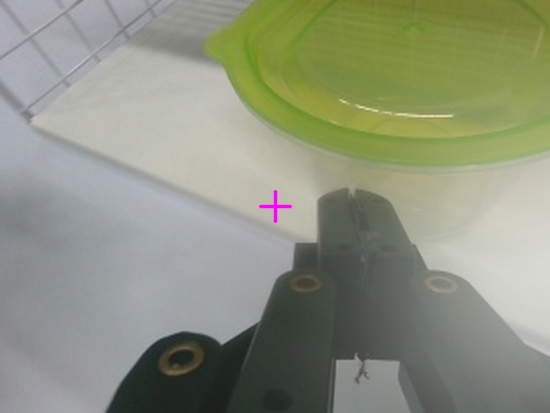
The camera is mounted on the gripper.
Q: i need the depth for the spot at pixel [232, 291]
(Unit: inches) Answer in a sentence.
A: Along the camera's viewing axis, the spot at pixel [232, 291] is 5.9 inches out.
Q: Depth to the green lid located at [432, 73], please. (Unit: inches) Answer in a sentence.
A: The green lid located at [432, 73] sits 6.9 inches from the camera.
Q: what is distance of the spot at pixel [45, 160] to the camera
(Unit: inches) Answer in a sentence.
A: The distance from the camera to the spot at pixel [45, 160] is 8.6 inches.
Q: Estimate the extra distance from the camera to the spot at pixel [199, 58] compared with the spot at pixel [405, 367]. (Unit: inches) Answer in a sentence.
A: The depth of the spot at pixel [199, 58] exceeds that of the spot at pixel [405, 367] by 5.6 inches.
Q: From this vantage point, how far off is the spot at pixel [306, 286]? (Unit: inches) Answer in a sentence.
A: The spot at pixel [306, 286] has a depth from the camera of 3.0 inches.
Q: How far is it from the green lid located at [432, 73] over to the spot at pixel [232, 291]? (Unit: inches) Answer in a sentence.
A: The green lid located at [432, 73] and the spot at pixel [232, 291] sit about 5.3 inches from each other.
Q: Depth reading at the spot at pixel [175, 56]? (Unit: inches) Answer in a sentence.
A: In this image, the depth of the spot at pixel [175, 56] is roughly 8.9 inches.
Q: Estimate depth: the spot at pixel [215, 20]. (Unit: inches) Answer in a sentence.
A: The camera sees the spot at pixel [215, 20] at a depth of 9.5 inches.
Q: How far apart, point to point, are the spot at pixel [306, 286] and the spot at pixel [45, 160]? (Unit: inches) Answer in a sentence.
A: The segment joining the spot at pixel [306, 286] and the spot at pixel [45, 160] has a length of 7.7 inches.
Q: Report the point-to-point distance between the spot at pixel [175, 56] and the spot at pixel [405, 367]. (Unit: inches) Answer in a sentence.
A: The direct distance between the spot at pixel [175, 56] and the spot at pixel [405, 367] works out to 8.3 inches.
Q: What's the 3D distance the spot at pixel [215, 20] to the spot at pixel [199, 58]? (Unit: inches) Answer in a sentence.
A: Taking depth into account, the spot at pixel [215, 20] and the spot at pixel [199, 58] are 1.5 inches apart.
